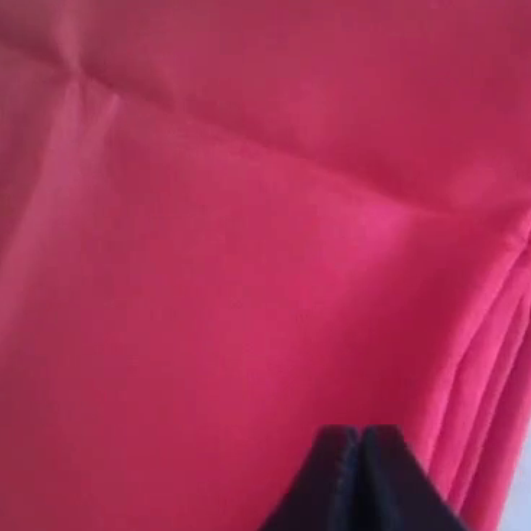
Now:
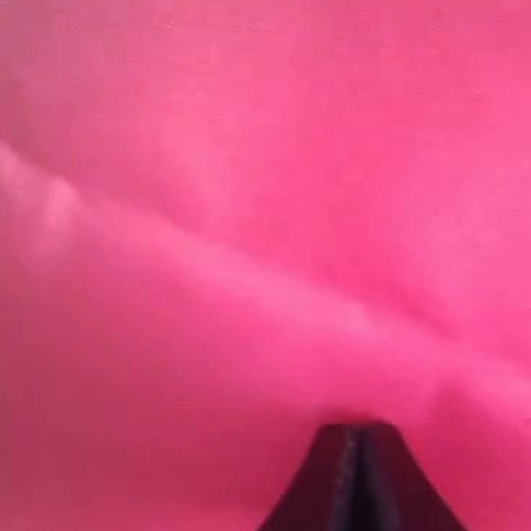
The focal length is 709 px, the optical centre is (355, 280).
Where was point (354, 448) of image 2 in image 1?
on the gripper
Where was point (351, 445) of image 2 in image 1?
on the gripper
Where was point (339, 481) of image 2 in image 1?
on the gripper
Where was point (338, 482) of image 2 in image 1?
on the gripper
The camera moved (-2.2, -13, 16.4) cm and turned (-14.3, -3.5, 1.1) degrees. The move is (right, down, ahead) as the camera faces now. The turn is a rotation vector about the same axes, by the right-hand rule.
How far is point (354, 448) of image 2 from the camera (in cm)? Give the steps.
Match in image 1: it moves with the camera, so can't triangulate
Estimated depth ≈ 10.6 cm
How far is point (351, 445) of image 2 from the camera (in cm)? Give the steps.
Match in image 1: it moves with the camera, so can't triangulate
Estimated depth ≈ 10.7 cm
